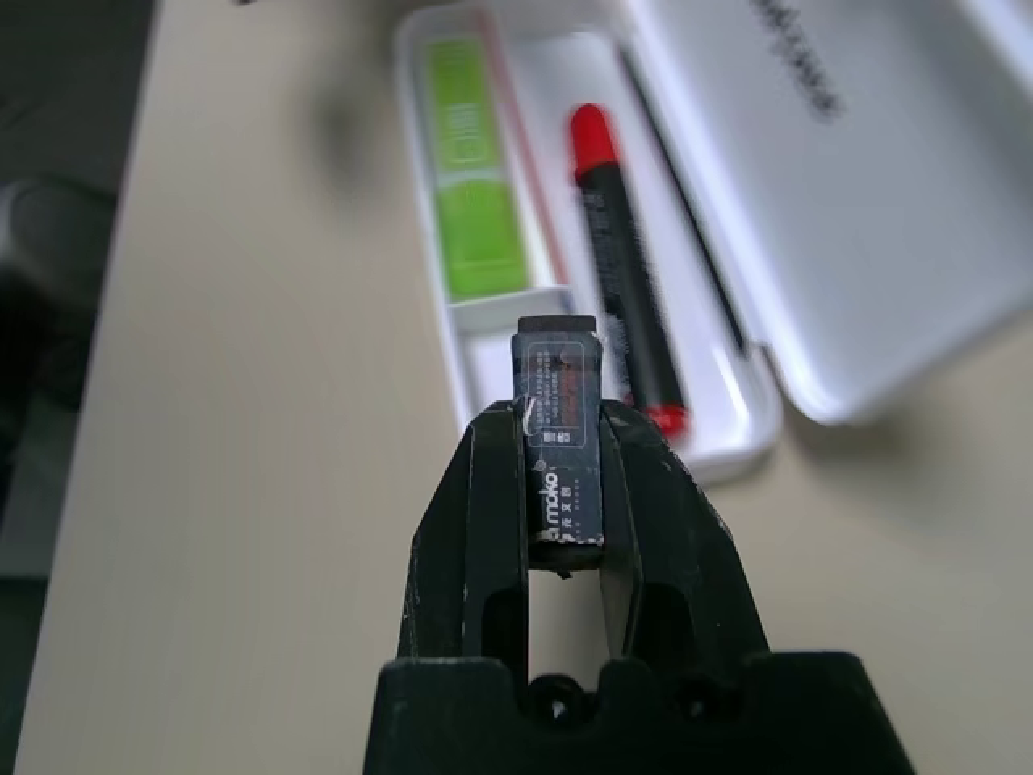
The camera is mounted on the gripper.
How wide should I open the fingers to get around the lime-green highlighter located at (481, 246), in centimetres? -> 2.2 centimetres.
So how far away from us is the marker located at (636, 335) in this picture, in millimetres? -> 180 millimetres.
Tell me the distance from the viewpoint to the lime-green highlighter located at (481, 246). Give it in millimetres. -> 197 millimetres.
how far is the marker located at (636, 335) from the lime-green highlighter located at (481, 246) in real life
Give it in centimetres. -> 5.5 centimetres.
